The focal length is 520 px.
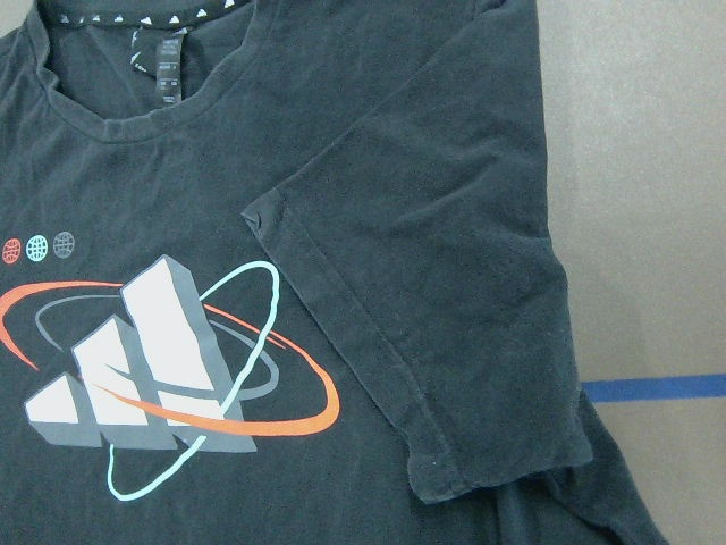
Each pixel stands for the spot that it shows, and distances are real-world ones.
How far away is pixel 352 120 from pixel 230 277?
0.113 meters

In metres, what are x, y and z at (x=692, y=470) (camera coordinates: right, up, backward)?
(0.142, -0.087, -0.227)

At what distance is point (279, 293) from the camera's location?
29.1 centimetres

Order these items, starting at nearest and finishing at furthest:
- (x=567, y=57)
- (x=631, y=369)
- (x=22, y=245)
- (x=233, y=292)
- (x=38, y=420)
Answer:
(x=631, y=369), (x=567, y=57), (x=233, y=292), (x=38, y=420), (x=22, y=245)

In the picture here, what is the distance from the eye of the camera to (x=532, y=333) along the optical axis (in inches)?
8.96

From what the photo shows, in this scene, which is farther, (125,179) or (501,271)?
(125,179)

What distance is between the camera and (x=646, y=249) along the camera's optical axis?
24.5 centimetres

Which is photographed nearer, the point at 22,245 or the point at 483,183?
the point at 483,183

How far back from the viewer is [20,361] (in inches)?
13.49

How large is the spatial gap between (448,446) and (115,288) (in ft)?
0.741

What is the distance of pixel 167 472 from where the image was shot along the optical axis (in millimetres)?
299

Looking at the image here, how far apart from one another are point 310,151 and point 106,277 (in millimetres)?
154

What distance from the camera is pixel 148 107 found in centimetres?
33.4

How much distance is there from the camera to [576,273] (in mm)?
252

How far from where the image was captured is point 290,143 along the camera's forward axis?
303 millimetres

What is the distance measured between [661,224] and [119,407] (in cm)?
31.3

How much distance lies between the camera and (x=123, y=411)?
0.315 metres

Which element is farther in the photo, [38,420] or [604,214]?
[38,420]

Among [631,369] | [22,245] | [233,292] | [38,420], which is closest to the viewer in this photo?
[631,369]

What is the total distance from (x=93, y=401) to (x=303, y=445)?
14.3cm

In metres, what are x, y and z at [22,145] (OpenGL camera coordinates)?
(-0.241, 0.088, -0.367)

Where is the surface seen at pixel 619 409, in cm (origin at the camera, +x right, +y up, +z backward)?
(11.6, -6.3, -23.8)

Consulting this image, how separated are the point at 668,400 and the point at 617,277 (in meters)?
0.058
